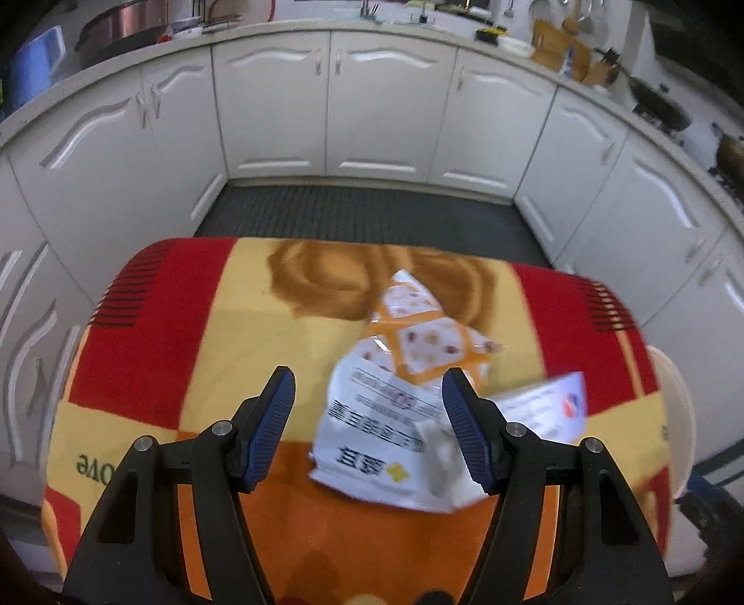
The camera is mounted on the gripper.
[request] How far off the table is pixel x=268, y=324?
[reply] 0.0 centimetres
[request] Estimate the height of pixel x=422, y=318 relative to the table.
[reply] 3.7 centimetres
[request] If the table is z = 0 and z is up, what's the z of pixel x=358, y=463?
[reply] 2.3 centimetres
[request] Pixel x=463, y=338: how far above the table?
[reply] 3.6 centimetres
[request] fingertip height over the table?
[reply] 4.3 centimetres
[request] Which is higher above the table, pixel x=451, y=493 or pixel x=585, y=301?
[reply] pixel x=451, y=493
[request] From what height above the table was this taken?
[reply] 16.9 centimetres
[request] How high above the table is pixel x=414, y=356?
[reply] 3.0 centimetres
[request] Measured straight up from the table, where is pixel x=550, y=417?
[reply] 3.1 centimetres
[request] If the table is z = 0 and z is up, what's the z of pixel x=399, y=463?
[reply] 2.3 centimetres
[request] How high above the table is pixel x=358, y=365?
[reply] 3.1 centimetres
